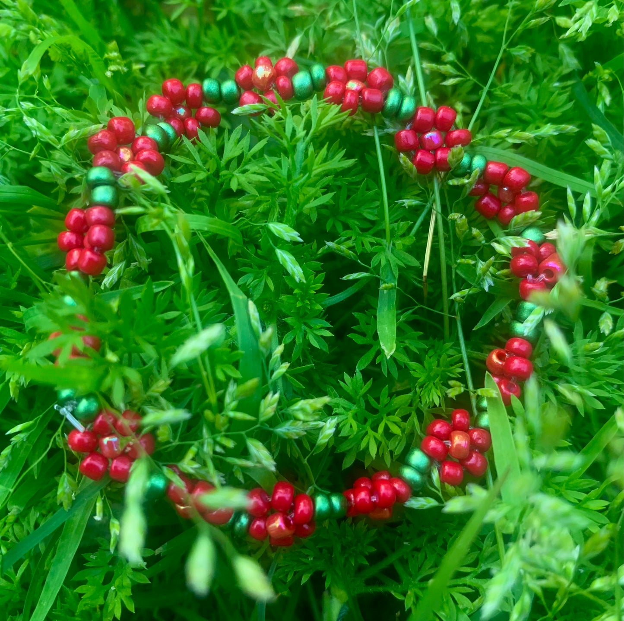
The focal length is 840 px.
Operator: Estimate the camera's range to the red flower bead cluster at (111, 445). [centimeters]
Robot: Somewhere near 10.2cm.
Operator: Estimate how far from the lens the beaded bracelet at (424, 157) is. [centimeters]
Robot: Depth: 11.7cm.
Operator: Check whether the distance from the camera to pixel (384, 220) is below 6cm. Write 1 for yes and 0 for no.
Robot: 0
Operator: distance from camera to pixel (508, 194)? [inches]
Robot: I'd estimate 4.7in.
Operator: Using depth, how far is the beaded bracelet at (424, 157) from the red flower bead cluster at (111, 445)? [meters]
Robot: approx 0.057m
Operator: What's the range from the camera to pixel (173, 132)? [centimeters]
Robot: Close to 11.7cm.
